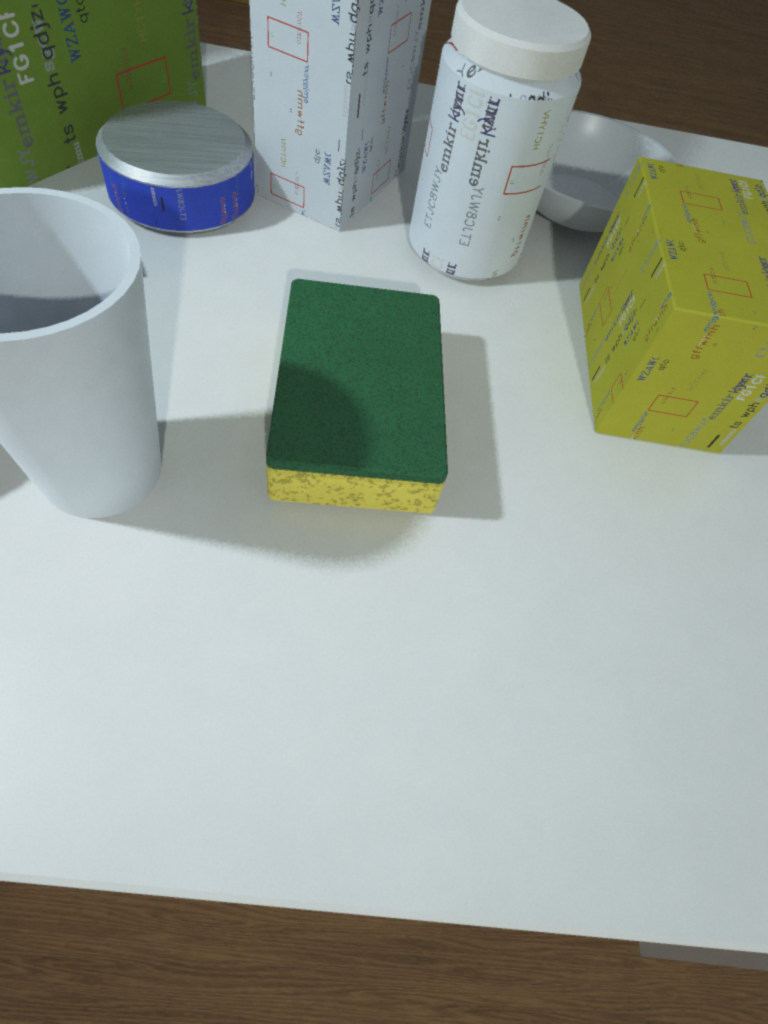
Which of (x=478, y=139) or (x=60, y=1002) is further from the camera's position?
(x=60, y=1002)

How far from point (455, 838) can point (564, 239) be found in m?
0.361

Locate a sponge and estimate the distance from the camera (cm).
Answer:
(359,400), 27.1 cm

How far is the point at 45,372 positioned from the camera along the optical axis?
17.9cm

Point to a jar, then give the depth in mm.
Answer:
[495,131], 297 mm

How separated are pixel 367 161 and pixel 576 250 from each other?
14.3cm

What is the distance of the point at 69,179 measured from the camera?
0.375 metres

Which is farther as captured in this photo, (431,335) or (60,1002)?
(60,1002)

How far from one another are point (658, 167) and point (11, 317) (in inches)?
11.92

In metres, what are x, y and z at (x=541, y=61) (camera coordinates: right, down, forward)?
(0.069, -0.197, 0.275)

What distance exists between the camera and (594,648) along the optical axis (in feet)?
0.837

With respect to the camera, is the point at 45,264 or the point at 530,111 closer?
the point at 45,264

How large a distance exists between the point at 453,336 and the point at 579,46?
13.7 centimetres

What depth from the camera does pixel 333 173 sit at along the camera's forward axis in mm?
355

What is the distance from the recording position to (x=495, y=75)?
11.15 inches

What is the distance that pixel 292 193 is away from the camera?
1.238 ft

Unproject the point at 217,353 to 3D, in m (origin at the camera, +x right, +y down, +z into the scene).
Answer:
(-0.083, -0.079, 0.315)

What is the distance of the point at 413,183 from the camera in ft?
1.383

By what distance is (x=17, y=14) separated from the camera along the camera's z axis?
0.313 meters
